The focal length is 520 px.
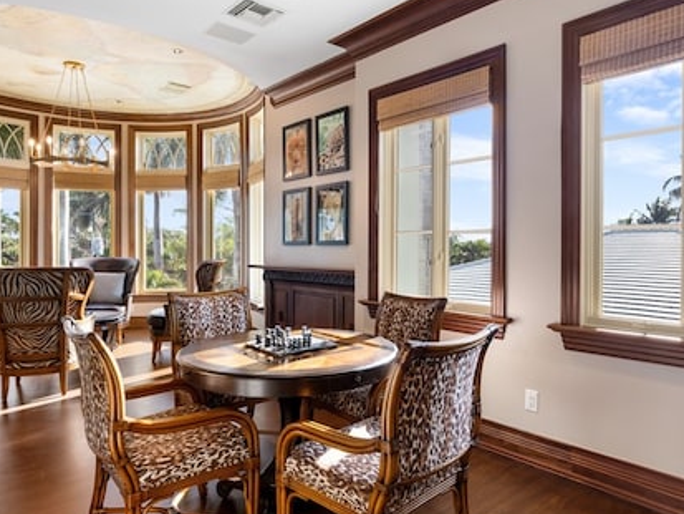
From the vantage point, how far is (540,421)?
9.55 feet

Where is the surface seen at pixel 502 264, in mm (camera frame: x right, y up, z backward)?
(979, -45, -3092)

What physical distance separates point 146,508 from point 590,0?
10.2ft

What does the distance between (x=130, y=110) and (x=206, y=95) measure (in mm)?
1595

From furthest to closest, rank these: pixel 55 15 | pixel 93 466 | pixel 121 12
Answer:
1. pixel 55 15
2. pixel 121 12
3. pixel 93 466

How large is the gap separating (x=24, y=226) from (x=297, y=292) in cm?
488

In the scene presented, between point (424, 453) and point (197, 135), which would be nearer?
point (424, 453)

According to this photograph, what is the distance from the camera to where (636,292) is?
2.57 metres

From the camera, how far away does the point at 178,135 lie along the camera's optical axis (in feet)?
26.6

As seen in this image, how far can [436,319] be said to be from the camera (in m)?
2.89

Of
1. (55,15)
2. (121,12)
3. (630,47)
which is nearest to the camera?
(630,47)

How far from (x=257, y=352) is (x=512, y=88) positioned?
2.11 metres

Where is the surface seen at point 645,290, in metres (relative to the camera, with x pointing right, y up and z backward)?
(1.53, -0.17, -2.53)

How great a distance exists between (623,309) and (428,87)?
6.34 feet

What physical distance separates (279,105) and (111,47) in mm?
1713

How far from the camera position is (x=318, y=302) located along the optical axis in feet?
15.7

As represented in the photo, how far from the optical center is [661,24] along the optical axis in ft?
7.72

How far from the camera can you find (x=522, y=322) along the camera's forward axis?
301 cm

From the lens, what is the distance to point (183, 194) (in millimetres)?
8076

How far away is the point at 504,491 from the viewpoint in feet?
8.58

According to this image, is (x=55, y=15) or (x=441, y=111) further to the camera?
(x=55, y=15)

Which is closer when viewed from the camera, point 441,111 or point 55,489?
point 55,489

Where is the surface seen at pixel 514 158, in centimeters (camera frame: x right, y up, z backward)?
(103, 59, -303)
